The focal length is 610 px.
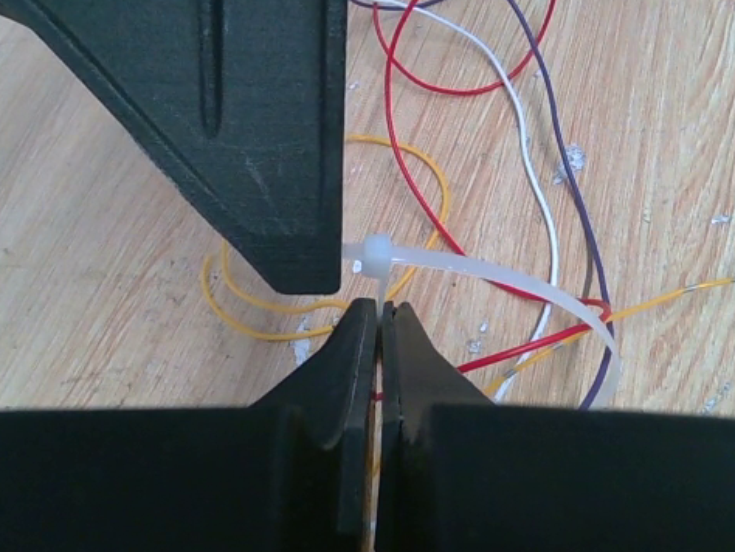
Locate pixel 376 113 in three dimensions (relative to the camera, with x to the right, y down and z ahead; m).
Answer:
(0.004, -0.070, 0.259)

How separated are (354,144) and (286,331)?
0.084 metres

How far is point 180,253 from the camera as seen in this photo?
0.264 meters

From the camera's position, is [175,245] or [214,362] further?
[175,245]

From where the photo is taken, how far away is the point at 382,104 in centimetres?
26.0

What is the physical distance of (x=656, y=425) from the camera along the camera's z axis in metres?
0.034

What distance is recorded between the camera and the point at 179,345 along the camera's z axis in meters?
0.242

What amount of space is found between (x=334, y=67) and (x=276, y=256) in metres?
0.035

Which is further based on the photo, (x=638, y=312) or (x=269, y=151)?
(x=638, y=312)

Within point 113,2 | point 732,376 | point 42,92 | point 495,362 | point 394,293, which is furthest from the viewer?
point 42,92

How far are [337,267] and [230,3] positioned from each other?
0.048 metres

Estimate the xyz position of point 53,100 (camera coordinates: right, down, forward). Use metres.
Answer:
(-0.185, -0.104, 0.354)

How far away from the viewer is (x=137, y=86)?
0.095m

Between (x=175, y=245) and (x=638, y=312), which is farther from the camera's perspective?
(x=175, y=245)

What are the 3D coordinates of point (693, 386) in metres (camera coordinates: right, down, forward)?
(0.092, 0.031, 0.170)

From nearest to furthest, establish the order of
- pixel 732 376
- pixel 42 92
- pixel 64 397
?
pixel 732 376 < pixel 64 397 < pixel 42 92

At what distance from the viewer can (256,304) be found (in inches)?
9.32

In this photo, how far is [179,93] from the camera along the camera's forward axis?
0.318ft

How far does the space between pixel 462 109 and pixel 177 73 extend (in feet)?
0.548

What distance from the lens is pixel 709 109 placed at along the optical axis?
206mm

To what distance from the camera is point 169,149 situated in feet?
0.330

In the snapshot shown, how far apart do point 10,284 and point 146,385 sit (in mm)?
110

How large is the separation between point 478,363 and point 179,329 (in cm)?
12.2
